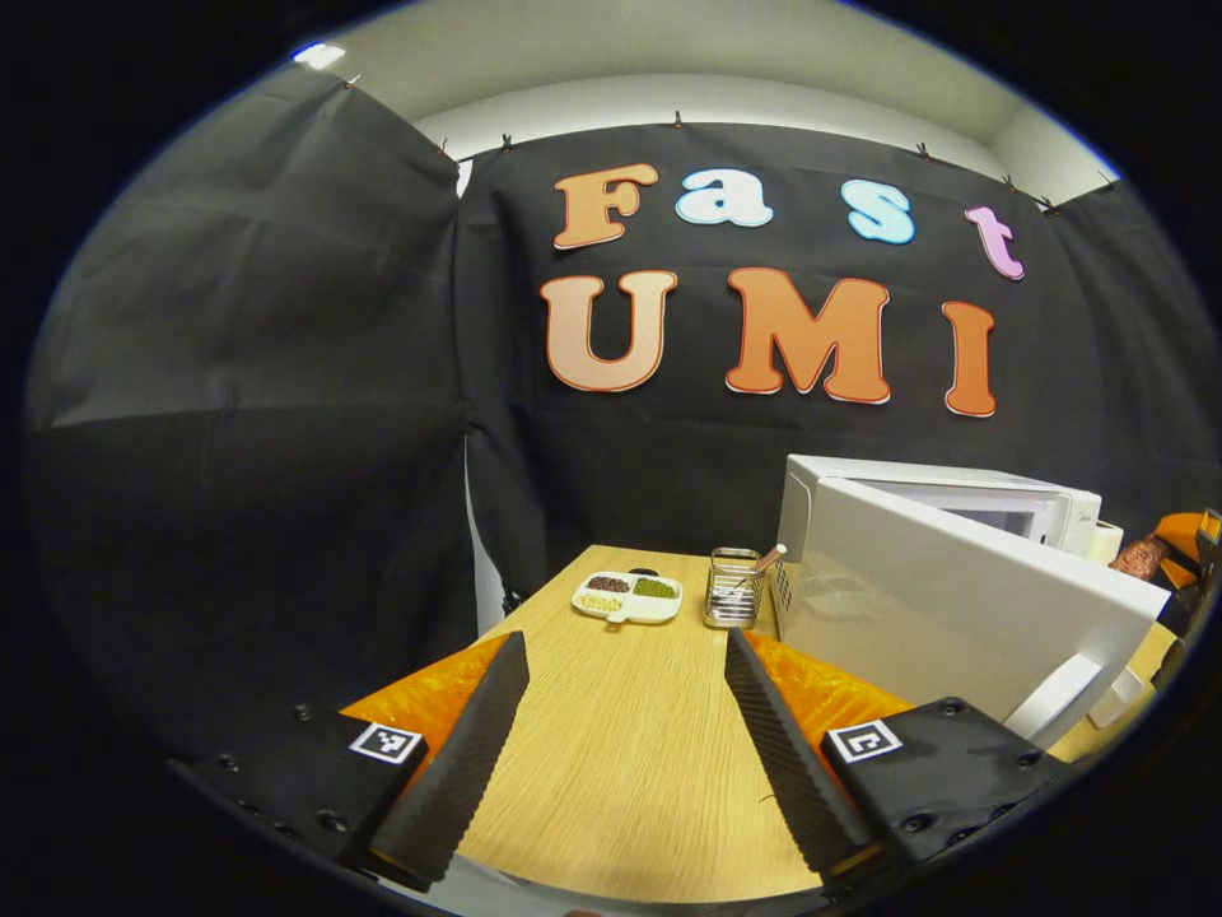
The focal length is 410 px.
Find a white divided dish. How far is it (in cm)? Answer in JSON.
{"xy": [618, 606], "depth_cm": 54.0}
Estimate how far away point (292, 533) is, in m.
0.51
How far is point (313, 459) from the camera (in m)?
0.56
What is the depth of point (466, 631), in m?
0.95
